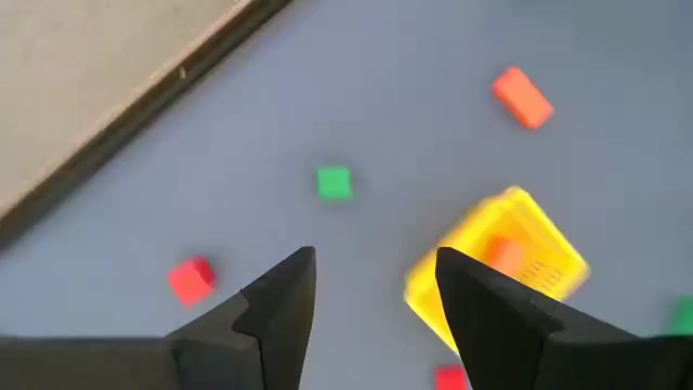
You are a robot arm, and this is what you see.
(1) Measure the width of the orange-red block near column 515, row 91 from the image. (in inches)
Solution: 1.3 in or so.
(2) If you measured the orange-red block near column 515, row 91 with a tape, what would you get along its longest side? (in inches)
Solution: About 2.7 in.
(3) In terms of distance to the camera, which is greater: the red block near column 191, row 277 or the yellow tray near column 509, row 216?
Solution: The yellow tray is the more distant one.
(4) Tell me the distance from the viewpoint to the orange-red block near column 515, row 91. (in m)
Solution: 0.366 m from the camera.
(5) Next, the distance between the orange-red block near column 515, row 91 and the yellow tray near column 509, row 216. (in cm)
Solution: That's roughly 13.2 cm.
